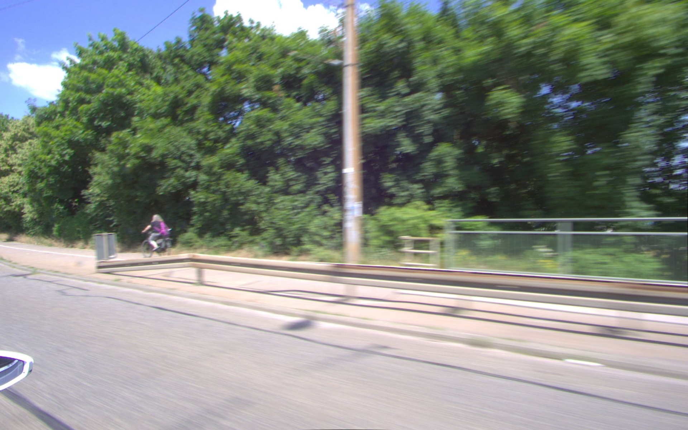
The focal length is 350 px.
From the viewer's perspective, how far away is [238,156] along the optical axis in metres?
13.9

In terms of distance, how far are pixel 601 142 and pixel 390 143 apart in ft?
18.8

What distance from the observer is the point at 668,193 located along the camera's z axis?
13266 millimetres

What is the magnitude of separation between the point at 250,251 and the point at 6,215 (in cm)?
2984

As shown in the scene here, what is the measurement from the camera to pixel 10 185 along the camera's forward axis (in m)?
28.6

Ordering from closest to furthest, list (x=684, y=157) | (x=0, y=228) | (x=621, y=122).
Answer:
(x=621, y=122) < (x=684, y=157) < (x=0, y=228)

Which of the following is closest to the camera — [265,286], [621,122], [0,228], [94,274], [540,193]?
[265,286]

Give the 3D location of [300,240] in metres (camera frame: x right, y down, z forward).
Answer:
(-1.51, 0.62, 12.10)

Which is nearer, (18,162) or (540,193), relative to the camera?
(540,193)

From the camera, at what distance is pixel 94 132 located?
20.6m

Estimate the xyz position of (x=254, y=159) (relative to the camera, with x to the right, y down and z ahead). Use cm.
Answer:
(-379, -250, 1486)

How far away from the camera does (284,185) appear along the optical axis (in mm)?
12934

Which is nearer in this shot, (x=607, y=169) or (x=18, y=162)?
(x=607, y=169)

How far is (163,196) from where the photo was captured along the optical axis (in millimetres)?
15683

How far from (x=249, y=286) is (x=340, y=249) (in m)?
3.94

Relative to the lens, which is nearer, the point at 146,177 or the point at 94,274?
the point at 94,274

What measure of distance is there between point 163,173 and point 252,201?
4.80 m

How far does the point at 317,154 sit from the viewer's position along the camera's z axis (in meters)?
12.6

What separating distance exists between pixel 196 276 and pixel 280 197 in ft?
15.4

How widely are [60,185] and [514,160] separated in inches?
954

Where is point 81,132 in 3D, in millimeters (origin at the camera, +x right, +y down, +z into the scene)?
(-13602, -4406, 18172)

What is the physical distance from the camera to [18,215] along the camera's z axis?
29.9 meters

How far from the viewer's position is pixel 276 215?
12.0m
